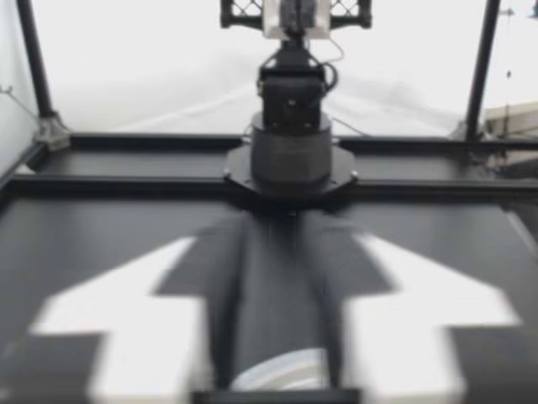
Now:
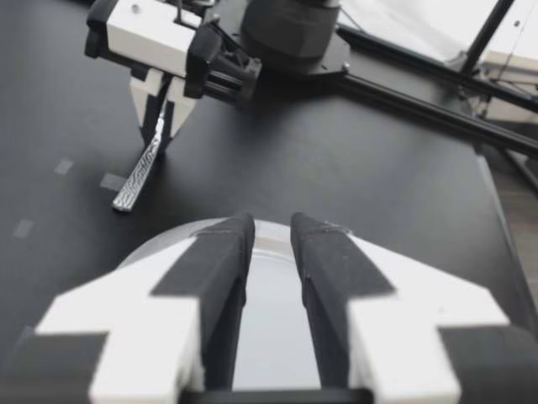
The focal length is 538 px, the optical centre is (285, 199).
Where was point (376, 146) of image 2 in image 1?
[405, 238]
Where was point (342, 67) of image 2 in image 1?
[351, 176]
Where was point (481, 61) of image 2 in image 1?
[480, 123]
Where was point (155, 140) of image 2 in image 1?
hidden
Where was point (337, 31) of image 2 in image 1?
[339, 144]
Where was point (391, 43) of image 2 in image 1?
[392, 136]
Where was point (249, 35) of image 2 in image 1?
[259, 178]
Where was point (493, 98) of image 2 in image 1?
[508, 152]
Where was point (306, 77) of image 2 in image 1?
[321, 196]
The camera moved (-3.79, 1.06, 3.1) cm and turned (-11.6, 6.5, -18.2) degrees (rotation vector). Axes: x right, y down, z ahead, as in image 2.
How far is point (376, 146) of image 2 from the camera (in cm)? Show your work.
Match in image 1: (405, 238)
Lens distortion: small
Corrected for the turn = (405, 238) rotated by (11.6, -6.5, 18.2) degrees = (342, 156)
Disparity in x = 342 - 376 = -34 px
Pixels from centre = 342 - 285 = 57 px
Depth = (focal length × move right - pixels from centre × move ahead) / disparity = (538 × (-3.79) - 57 × 3.1) / (-34) = (-2039.02 - 176.7) / (-34) = -2215.72 / (-34) = 65.2 cm
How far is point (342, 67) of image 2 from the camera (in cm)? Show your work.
Match in image 1: (351, 176)
Lens distortion: small
Corrected for the turn = (351, 176) rotated by (11.6, -6.5, 18.2) degrees = (313, 80)
Disparity in x = 313 - 342 = -29 px
Pixels from centre = 313 - 285 = 28 px
Depth = (focal length × move right - pixels from centre × move ahead) / disparity = (538 × (-3.79) - 28 × 3.1) / (-29) = (-2039.02 - 86.8) / (-29) = -2125.82 / (-29) = 73.3 cm
